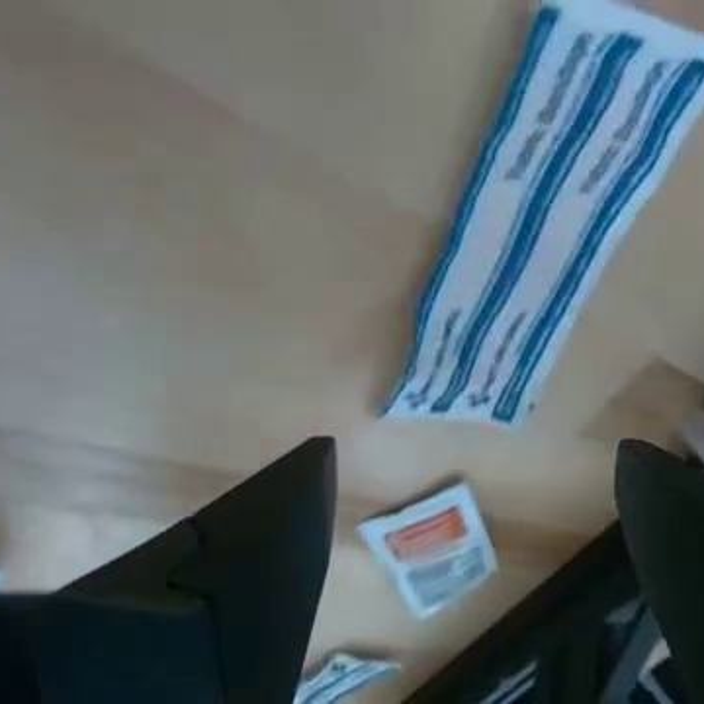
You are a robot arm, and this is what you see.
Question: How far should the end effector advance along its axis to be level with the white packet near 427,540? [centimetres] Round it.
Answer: 5 centimetres.

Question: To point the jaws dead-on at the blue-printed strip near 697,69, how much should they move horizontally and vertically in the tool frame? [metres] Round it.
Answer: It's 0.03 metres to the right and 0.06 metres up.

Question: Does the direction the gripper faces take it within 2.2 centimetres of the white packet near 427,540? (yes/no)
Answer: no

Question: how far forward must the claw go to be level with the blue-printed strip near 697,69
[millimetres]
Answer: About 14 millimetres along the axis.

